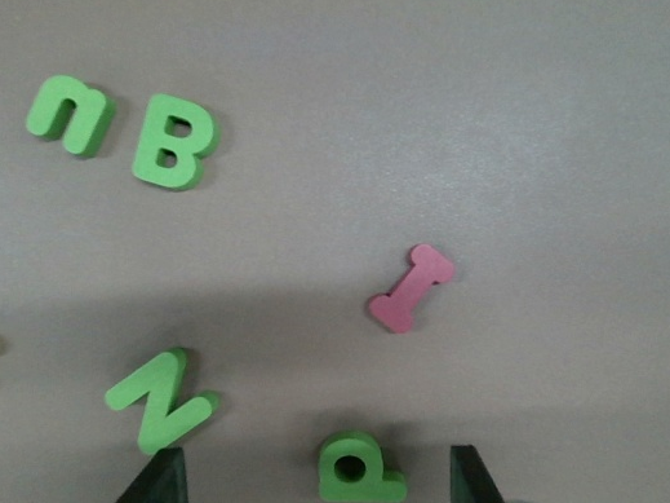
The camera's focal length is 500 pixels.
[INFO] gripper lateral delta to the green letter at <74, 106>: left: 90 mm
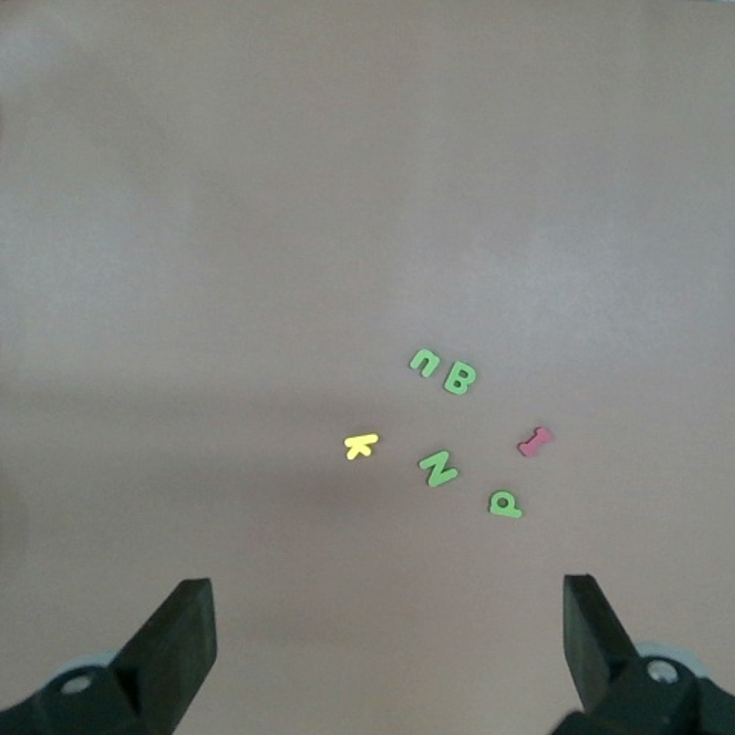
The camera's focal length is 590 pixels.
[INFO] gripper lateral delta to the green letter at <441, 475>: right: 28 mm
